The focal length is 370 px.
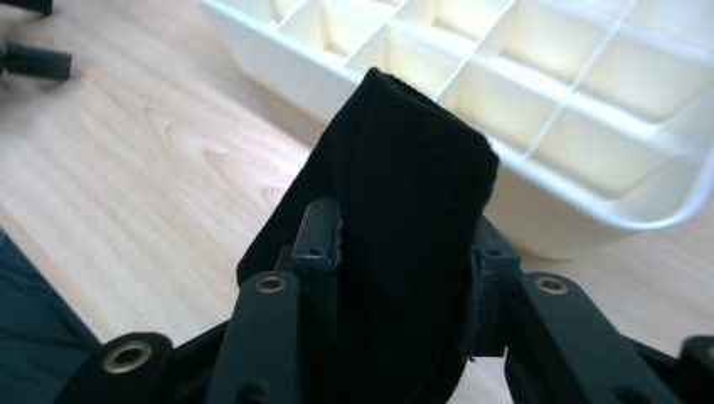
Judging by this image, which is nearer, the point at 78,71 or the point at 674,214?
the point at 674,214

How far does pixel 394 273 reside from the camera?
0.259 ft

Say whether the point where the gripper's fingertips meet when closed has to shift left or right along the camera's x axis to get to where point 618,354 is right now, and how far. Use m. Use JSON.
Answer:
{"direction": "right", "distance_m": 0.029}

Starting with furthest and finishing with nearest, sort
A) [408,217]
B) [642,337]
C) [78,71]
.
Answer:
1. [78,71]
2. [642,337]
3. [408,217]

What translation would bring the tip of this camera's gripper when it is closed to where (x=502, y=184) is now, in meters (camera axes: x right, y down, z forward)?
(0.057, -0.014, 0.052)

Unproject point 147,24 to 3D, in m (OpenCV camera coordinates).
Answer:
(-0.186, -0.158, 0.324)

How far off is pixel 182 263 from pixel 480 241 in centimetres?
20.4

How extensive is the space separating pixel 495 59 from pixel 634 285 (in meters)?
0.169

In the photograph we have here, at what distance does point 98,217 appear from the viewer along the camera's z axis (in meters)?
0.249

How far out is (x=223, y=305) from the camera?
215 millimetres

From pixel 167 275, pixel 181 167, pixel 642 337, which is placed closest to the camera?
pixel 642 337

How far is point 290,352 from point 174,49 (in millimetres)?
328

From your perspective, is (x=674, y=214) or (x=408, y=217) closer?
(x=408, y=217)

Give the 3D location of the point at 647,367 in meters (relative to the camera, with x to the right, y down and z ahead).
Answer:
(0.040, 0.023, 0.050)

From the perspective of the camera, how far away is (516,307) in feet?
0.225

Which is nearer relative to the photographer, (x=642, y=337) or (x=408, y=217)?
(x=408, y=217)

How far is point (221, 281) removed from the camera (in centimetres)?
22.1

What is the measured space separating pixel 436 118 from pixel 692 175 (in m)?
0.141

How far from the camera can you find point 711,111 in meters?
0.177

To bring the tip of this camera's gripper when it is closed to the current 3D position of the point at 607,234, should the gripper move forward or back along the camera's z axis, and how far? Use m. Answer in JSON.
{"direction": "forward", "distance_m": 0.032}

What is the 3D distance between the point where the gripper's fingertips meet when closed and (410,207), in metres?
0.037

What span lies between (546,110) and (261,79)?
189mm

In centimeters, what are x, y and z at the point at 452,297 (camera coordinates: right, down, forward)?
(2.0, 2.0, 7.8)

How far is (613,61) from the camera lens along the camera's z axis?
21.9cm

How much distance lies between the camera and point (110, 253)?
23.7 cm

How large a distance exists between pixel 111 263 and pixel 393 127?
0.234 m

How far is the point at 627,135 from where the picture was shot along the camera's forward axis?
183mm
